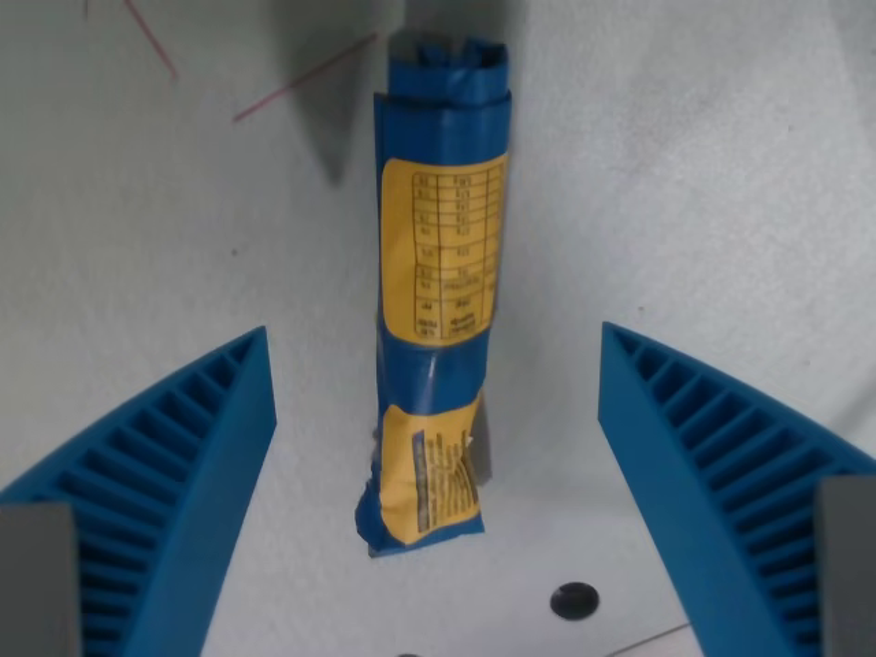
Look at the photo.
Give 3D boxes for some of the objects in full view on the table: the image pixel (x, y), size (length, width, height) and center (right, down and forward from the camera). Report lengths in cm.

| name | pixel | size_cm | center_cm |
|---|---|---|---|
| blue and yellow wrapper | [442, 121] | [14.8, 3.7, 3.7] | [-0.3, -0.3, 23.6] |

